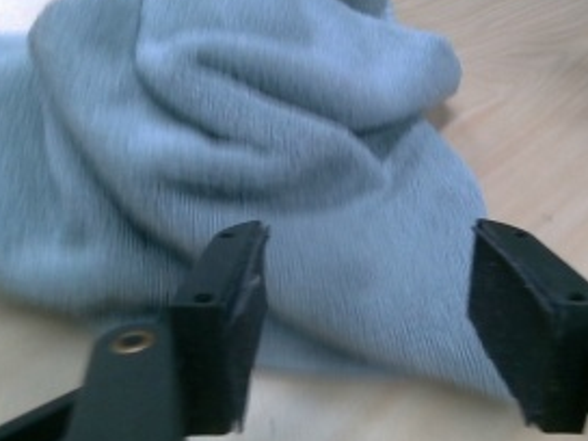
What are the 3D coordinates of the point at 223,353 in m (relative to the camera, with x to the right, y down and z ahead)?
(-0.010, 0.020, 0.070)

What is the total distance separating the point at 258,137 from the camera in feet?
0.518

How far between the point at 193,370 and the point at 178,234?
85 millimetres

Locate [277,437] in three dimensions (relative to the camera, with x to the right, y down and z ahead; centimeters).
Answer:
(-0.5, 6.9, 14.8)

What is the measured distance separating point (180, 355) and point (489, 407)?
13.9 centimetres

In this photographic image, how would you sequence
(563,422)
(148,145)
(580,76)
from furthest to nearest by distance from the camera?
1. (580,76)
2. (148,145)
3. (563,422)

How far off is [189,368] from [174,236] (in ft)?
0.281

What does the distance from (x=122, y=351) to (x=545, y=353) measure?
6.3 cm

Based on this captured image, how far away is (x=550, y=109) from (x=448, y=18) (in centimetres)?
12.3

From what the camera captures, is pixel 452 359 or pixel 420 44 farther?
pixel 420 44

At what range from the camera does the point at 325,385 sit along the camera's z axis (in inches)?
6.36

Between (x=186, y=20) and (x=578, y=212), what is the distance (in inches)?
8.54

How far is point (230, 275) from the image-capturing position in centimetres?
8.0

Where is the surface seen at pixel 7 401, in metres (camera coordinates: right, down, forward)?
(-0.086, 0.054, 0.145)

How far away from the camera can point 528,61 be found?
1.168ft

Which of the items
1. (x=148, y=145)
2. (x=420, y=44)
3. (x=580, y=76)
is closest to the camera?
(x=148, y=145)

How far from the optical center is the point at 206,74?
0.159 meters

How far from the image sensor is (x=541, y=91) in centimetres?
32.7

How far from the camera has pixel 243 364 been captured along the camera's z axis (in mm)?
77

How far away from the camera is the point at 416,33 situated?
0.808ft

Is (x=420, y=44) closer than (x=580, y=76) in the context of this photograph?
Yes

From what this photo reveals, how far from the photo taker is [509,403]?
0.549 ft

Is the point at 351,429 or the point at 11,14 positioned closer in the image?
the point at 351,429
